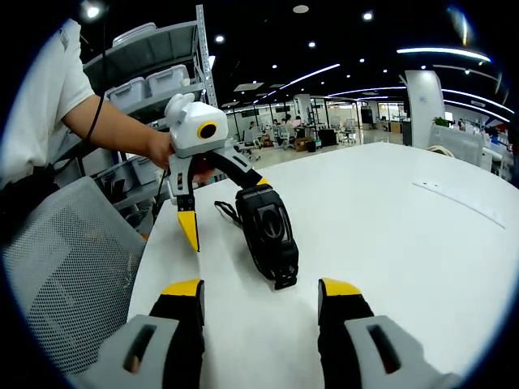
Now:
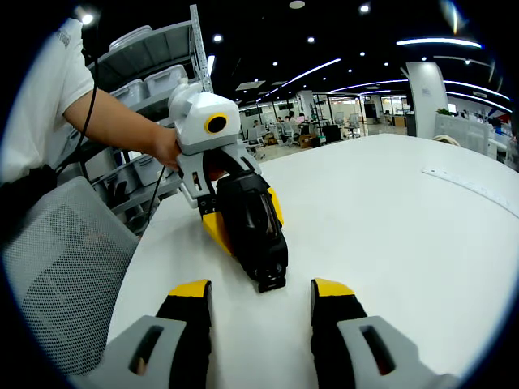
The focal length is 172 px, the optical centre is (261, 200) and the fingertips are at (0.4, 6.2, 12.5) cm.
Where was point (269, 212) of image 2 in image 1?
[285, 222]
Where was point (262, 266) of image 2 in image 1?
[276, 267]
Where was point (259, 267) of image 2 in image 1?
[273, 268]
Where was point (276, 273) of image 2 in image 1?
[288, 273]
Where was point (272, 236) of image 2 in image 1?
[286, 242]
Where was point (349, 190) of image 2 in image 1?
[346, 200]
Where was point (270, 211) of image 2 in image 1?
[286, 221]
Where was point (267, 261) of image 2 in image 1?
[281, 263]
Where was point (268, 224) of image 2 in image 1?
[284, 231]
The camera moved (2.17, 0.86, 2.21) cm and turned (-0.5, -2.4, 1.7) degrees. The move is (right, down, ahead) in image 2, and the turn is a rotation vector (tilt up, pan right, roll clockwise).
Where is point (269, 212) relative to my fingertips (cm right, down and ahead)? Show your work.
In image 1: (285, 222)
Lens distortion: small
With the camera's turn undone = (285, 222) rotated by (0.5, 2.4, -1.7) degrees = (293, 220)
Disparity in x = 293 - 269 = 24 px
Pixels from centre = 293 - 261 = 32 px
Depth = (focal length * move right - pixels from centre * move ahead) / disparity = (172 * 2.17 - 32 * 2.21) / 24 = (373.24 - 70.72) / 24 = 302.52 / 24 = 12.6 cm
Right of the camera = (x - centre x) * depth / focal length = (269 - 261) * 12.6 / 172 = 0.6 cm
Down from the camera = (y - centre y) * depth / focal length = (212 - 200) * 12.6 / 172 = 0.9 cm
Offset = (right, down, depth) - fingertips = (0.6, 0.9, 12.6) - (0.4, 6.2, 12.5) = (0.2, -5.3, 0.1) cm
Would the fingertips close on that exact spot? no
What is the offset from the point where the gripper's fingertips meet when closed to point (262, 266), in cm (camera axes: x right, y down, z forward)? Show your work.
In image 1: (276, 267)
Lens distortion: small
With the camera's turn undone = (276, 267) rotated by (0.5, 2.4, -1.7) degrees = (285, 265)
Disparity in x = 285 - 262 = 23 px
Pixels from centre = 285 - 261 = 24 px
Depth = (focal length * move right - pixels from centre * move ahead) / disparity = (172 * 2.17 - 24 * 2.21) / 23 = (373.24 - 53.04) / 23 = 320.2 / 23 = 13.9 cm
Right of the camera ~ 0.0 cm
Down from the camera ~ 5.6 cm
Offset = (right, down, depth) - fingertips = (0.0, 5.6, 13.9) - (0.4, 6.2, 12.5) = (-0.4, -0.6, 1.4) cm
Would the fingertips close on that exact spot? maybe
